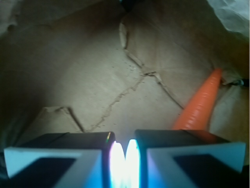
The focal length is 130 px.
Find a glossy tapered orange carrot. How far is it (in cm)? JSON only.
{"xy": [201, 102], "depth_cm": 12.6}
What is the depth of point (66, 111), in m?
0.152
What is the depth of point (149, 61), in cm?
15.3
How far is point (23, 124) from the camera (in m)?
0.152
